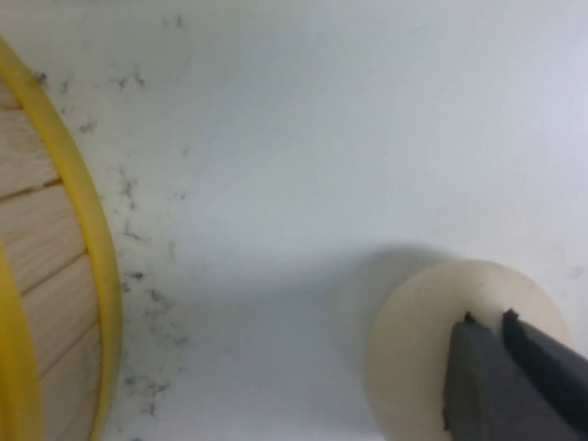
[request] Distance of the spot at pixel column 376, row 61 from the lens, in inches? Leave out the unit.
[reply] 5.5
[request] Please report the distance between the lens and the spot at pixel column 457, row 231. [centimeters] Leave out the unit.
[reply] 14.8
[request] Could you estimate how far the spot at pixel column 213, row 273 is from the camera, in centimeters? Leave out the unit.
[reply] 15.2
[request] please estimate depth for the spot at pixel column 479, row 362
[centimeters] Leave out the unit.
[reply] 9.3
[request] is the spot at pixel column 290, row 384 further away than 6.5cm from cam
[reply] Yep.
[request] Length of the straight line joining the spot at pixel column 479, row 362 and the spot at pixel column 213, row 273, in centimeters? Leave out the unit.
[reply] 8.0
